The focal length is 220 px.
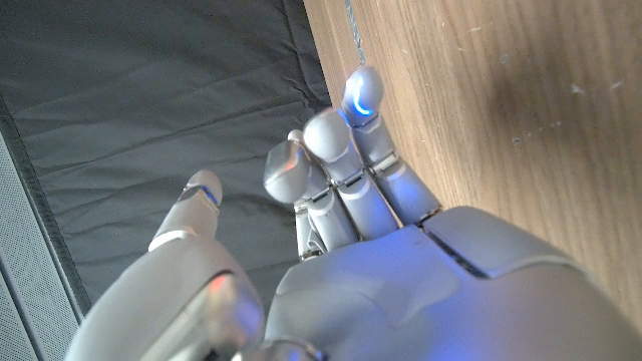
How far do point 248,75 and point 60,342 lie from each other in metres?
0.802

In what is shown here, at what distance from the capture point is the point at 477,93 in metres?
0.153

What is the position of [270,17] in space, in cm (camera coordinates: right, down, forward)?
(-11.4, -38.9, 56.0)

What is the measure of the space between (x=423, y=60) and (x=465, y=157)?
8.6cm

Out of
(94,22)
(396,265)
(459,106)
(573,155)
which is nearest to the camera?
(396,265)

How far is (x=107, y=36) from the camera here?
537 millimetres

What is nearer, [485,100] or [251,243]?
[485,100]

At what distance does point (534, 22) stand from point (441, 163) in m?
0.118

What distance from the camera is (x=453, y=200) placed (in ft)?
0.693

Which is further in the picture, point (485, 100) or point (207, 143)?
point (207, 143)

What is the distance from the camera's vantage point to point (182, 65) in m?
0.555

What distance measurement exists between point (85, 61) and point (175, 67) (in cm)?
20.6

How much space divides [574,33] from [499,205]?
10.1 cm

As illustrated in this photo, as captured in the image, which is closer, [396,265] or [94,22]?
[396,265]

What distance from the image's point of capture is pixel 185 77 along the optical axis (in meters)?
0.558

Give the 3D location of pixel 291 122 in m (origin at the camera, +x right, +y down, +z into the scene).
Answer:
(-0.066, -0.156, 0.597)

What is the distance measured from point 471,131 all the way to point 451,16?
7.5cm

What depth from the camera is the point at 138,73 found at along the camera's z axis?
0.549 metres

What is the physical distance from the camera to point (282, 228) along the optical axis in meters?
0.622

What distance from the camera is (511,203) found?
6.01 inches

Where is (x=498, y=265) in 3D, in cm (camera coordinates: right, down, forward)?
(4.6, 1.8, 5.6)

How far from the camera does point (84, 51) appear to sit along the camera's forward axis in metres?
0.536

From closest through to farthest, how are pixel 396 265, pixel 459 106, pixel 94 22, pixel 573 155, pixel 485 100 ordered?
1. pixel 396 265
2. pixel 573 155
3. pixel 485 100
4. pixel 459 106
5. pixel 94 22
